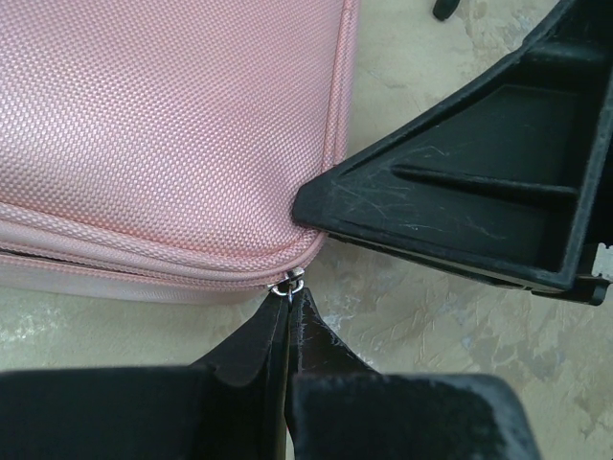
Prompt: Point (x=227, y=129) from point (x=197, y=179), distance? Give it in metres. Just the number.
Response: 0.019

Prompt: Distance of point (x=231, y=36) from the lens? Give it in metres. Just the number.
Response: 0.127

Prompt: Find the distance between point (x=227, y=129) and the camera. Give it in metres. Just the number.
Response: 0.117

